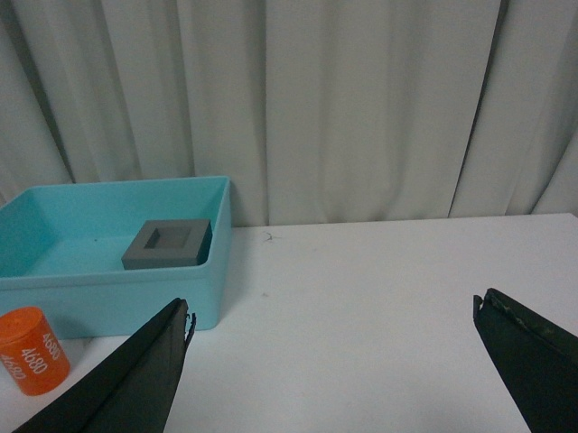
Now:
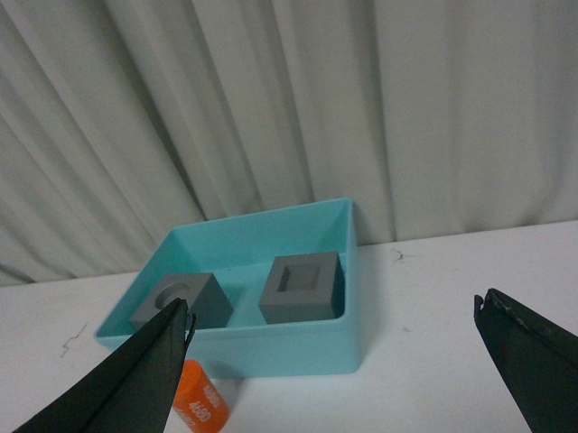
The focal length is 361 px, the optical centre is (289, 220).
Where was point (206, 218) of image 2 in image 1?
[75, 182]
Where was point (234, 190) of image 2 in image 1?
[111, 153]
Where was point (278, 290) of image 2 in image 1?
[145, 247]
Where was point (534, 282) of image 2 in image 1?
[374, 262]
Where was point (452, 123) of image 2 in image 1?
[323, 119]
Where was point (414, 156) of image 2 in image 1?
[289, 143]
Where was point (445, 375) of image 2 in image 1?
[293, 330]
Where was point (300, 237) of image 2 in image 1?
[176, 211]
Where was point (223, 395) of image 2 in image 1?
[66, 351]
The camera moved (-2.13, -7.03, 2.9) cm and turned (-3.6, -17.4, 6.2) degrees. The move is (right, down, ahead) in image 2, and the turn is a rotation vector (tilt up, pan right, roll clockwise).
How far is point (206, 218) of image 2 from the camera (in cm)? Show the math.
Match in image 1: (75, 182)
Lens distortion: small
Without the rotation = (75, 182) rotated by (3.6, 17.4, -6.2) degrees = (199, 180)
Disparity in y = 180 - 218 = -38 px
Pixels from centre = 180 - 220 = -40 px
Depth = (focal length · move down - pixels from centre · move ahead) / disparity = (361 · (-7.03) - (-40) · 2.9) / (-38) = (-2537.83 - (-116)) / (-38) = -2421.83 / (-38) = 63.7 cm
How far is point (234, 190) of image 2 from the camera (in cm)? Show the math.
Match in image 1: (111, 153)
Lens distortion: small
Without the rotation = (111, 153) rotated by (3.6, 17.4, -6.2) degrees = (225, 149)
Disparity in y = 149 - 190 = -41 px
Pixels from centre = 149 - 220 = -71 px
Depth = (focal length · move down - pixels from centre · move ahead) / disparity = (361 · (-7.03) - (-71) · 2.9) / (-41) = (-2537.83 - (-205.9)) / (-41) = -2331.93 / (-41) = 56.9 cm
